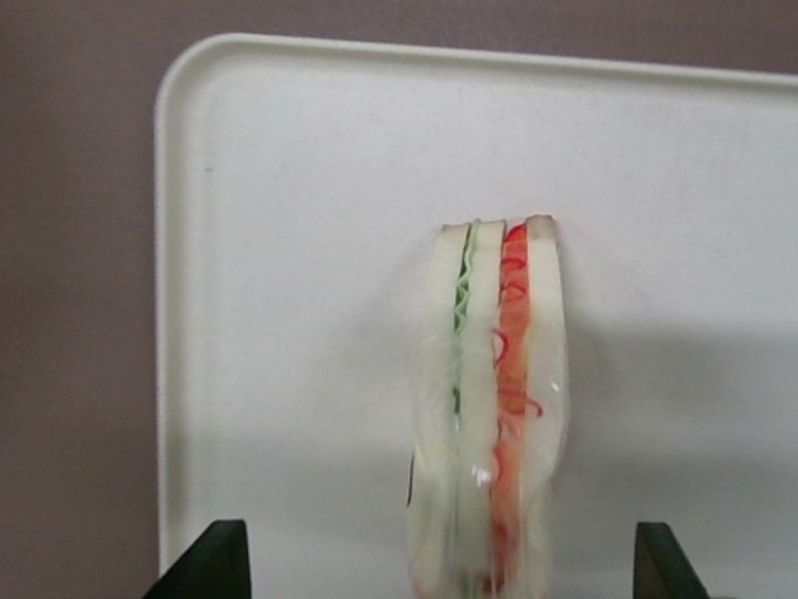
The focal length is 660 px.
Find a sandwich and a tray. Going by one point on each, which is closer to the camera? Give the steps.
Sandwich: at (491, 414), depth ≈ 20.5 cm
Tray: at (795, 329), depth ≈ 26.4 cm
Comparison: 20.5 < 26.4
Closer: sandwich
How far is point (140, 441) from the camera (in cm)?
29.0
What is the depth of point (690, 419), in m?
0.273
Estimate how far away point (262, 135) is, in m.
0.263
